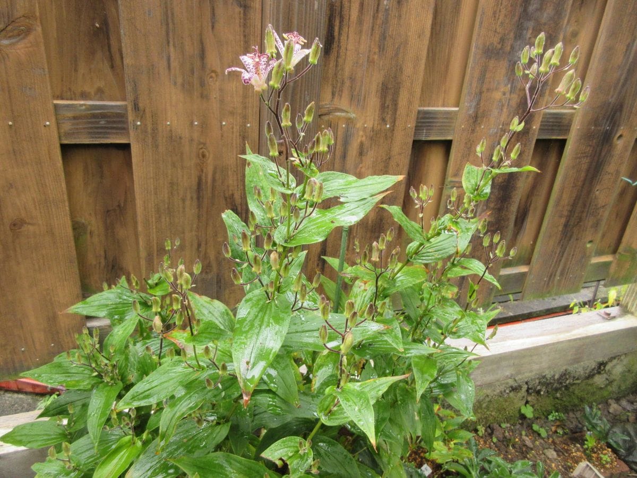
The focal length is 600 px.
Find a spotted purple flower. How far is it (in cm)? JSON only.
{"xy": [255, 69], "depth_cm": 70.0}
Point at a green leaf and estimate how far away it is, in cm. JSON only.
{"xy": [257, 337], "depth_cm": 64.3}
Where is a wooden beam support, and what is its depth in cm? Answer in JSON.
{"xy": [118, 130], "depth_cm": 98.8}
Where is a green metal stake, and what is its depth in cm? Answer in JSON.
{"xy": [341, 267], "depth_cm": 86.3}
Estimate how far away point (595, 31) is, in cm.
122.8
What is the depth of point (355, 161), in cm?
112.8
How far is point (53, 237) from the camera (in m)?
1.022
